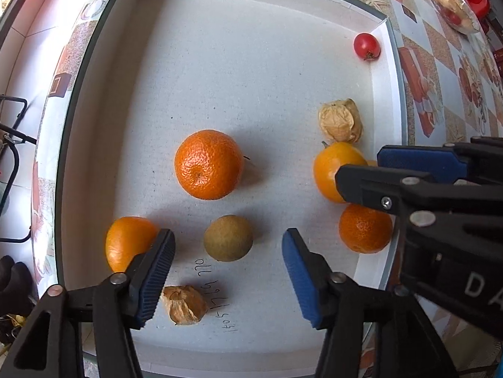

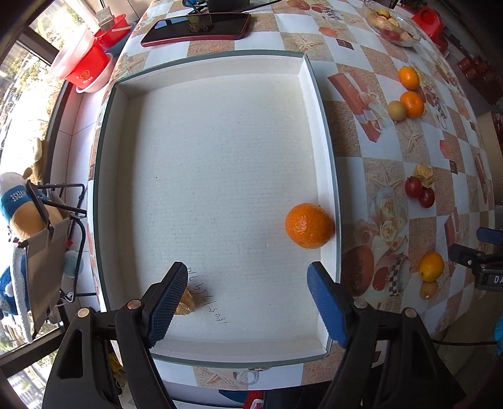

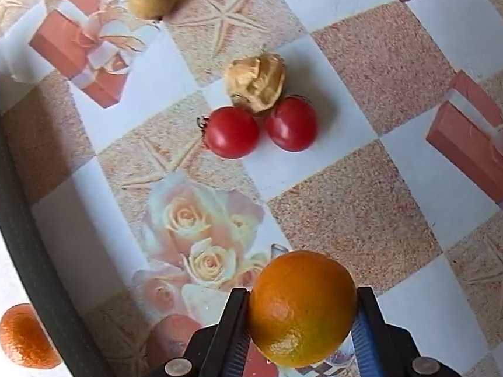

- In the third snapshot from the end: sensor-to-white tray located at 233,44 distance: 14.1cm
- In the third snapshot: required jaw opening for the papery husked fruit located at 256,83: 2.7cm
